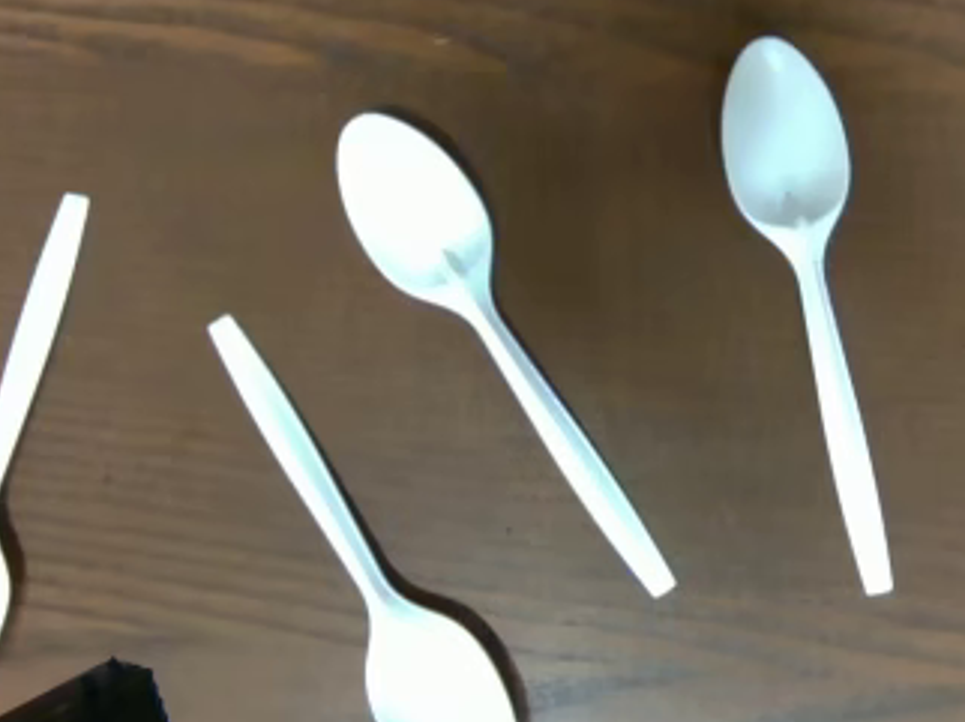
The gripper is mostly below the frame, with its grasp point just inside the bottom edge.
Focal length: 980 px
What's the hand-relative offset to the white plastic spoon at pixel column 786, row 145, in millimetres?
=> right by 53, up by 5 and forward by 224
